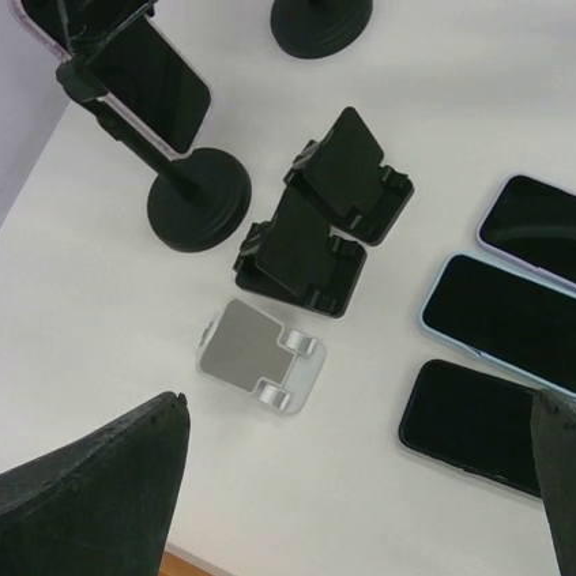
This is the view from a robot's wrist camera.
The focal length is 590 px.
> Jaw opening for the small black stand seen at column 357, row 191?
76 mm
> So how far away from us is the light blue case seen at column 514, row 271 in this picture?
489 mm
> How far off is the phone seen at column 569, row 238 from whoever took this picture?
477 mm
